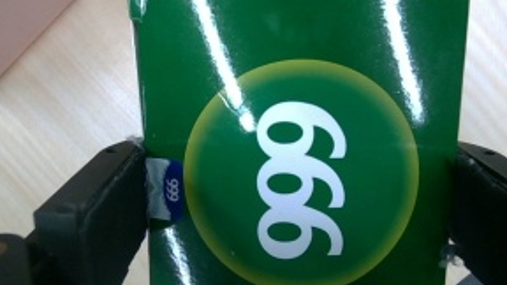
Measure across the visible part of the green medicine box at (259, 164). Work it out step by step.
True size ≈ 6.9 cm
Edge pixels: (154, 164), (449, 164)
Size in the image = 449 - 154 = 295 px
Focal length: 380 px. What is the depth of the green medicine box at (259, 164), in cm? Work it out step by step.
Distance = focal length * true size / size in the image = 380 * 6.9 / 295 = 8.9 cm
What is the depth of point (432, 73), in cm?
8.3
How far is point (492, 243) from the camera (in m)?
0.076
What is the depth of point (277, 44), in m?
0.084
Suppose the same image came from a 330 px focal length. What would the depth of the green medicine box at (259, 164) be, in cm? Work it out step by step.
Distance = focal length * true size / size in the image = 330 * 6.9 / 295 = 7.7 cm
